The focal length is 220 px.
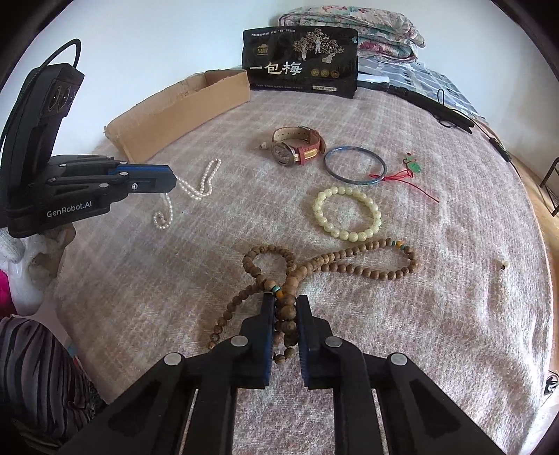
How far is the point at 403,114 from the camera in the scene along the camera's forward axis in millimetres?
296

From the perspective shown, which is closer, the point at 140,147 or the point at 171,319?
the point at 171,319

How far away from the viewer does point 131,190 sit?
13.1 cm

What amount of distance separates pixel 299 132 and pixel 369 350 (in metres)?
0.240

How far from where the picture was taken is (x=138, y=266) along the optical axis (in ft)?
0.568

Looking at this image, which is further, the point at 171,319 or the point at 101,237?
the point at 101,237

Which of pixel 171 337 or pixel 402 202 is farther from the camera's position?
pixel 402 202

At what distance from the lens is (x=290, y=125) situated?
27.4 cm

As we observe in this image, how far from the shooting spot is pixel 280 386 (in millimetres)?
117

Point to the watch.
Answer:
(297,147)

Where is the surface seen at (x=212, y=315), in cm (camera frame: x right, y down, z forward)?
(-5.0, 5.3, 14.6)

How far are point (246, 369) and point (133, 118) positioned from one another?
49.0 centimetres

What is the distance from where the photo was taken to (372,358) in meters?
0.070

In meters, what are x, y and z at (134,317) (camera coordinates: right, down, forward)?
(-0.127, 0.064, 0.147)

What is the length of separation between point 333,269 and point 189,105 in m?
0.310

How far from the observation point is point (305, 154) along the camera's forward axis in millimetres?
212

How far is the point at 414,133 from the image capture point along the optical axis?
0.257 meters

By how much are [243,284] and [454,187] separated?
257 mm
